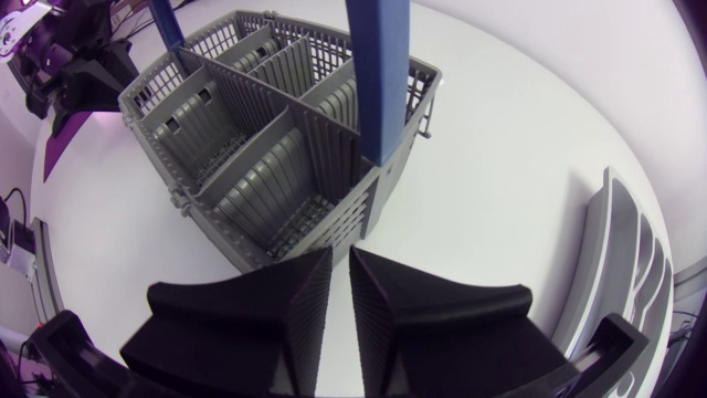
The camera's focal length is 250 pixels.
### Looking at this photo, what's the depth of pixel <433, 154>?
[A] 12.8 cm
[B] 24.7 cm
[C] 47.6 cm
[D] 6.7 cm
[B]

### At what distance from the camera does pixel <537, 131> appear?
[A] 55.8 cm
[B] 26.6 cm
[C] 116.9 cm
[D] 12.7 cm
[B]

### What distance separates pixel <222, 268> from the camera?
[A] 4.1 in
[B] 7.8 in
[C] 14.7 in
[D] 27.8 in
[B]

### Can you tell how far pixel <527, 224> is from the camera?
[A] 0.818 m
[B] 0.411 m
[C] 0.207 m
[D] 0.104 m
[C]

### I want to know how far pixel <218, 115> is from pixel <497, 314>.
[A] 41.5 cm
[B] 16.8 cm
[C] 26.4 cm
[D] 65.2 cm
[C]

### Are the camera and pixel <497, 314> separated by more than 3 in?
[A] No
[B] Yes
[A]

